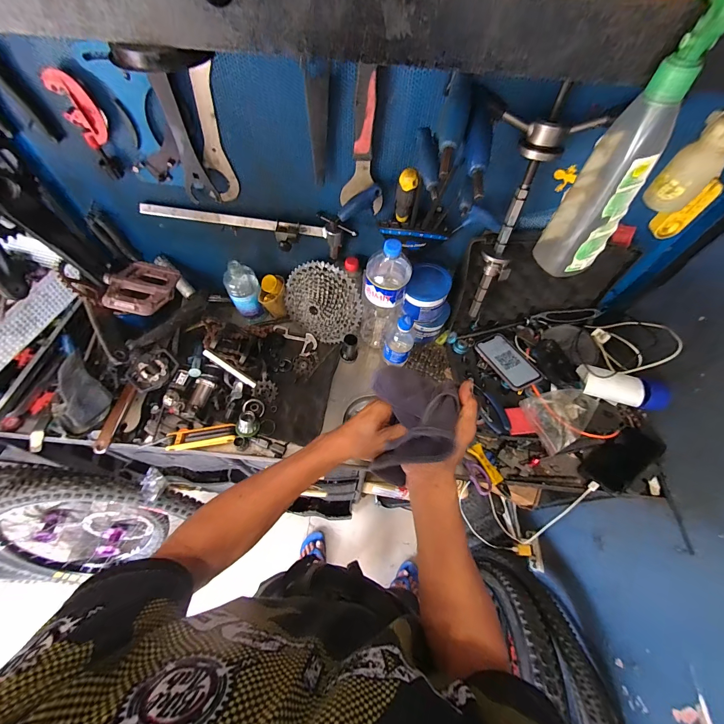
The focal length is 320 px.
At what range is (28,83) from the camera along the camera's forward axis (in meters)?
0.485

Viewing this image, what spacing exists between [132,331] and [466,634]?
2.737 feet

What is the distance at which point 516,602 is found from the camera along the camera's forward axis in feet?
2.763

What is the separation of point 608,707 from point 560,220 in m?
1.052

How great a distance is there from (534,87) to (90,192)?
0.792 metres

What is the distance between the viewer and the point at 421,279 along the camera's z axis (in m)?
0.710

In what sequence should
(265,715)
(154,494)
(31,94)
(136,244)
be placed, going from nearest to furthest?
(265,715), (31,94), (136,244), (154,494)

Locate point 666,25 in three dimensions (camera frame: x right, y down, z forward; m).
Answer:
(0.221, -0.244, 0.234)

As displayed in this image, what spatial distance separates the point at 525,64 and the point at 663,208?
213mm

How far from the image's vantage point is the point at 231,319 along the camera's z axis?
0.839 metres

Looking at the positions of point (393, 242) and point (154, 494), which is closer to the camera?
point (393, 242)

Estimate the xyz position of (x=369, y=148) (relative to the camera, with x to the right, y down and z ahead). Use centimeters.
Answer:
(1.1, -34.0, 51.4)

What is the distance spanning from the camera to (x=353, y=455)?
434 millimetres

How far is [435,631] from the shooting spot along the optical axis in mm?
373

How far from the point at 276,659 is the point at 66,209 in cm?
89.8

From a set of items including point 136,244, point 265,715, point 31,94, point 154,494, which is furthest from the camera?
point 154,494

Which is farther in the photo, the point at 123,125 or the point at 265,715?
the point at 123,125

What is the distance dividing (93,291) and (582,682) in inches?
52.97

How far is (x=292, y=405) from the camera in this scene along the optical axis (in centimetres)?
72.8

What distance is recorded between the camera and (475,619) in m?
0.364

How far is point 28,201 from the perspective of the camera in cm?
41.6

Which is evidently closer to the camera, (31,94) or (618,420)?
(31,94)

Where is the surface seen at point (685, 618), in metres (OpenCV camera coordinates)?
(0.601, 0.476, 0.599)
